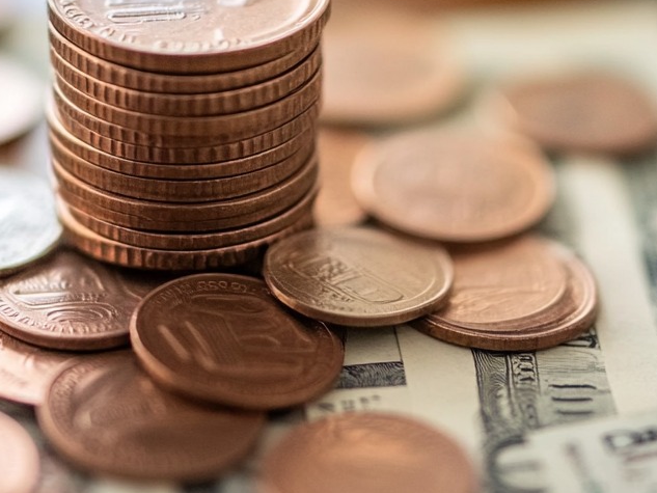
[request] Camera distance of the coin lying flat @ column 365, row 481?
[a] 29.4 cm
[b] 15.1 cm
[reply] [b]
